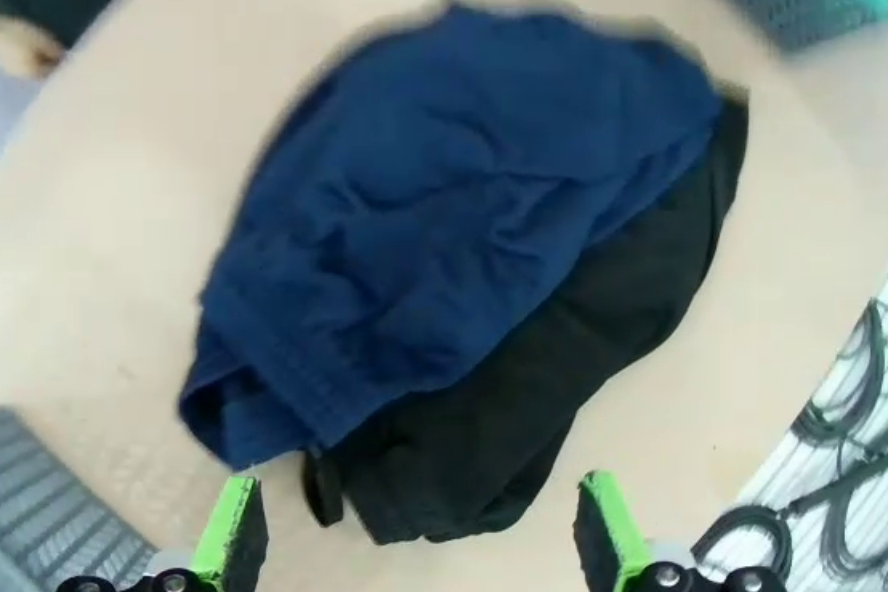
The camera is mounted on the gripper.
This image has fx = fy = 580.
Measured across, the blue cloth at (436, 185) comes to 0.181 m.
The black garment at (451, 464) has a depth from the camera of 0.321 m.
